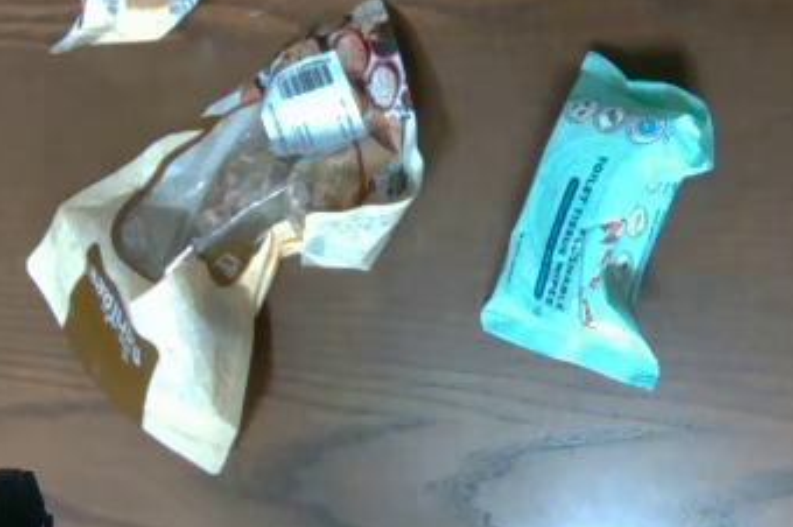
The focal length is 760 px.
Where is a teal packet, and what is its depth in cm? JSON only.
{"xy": [635, 131], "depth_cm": 27.9}
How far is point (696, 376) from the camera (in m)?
0.321
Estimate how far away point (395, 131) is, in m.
0.320
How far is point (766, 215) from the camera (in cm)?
31.3
